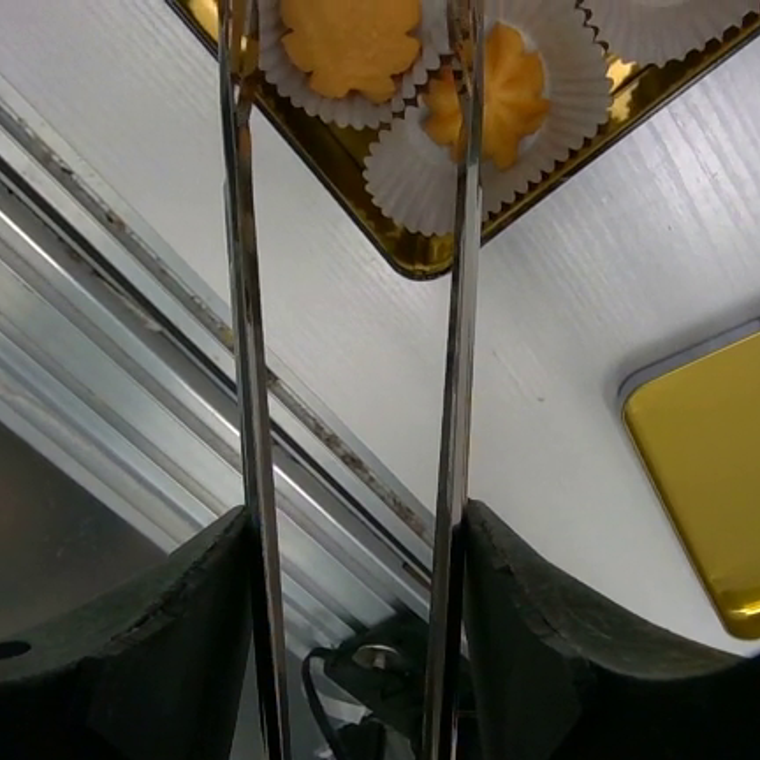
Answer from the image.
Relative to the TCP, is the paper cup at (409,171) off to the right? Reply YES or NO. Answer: YES
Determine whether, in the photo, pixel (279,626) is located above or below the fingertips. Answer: below
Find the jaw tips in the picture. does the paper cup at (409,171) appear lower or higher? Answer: higher
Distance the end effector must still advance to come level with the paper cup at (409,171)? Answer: about 0.133 meters
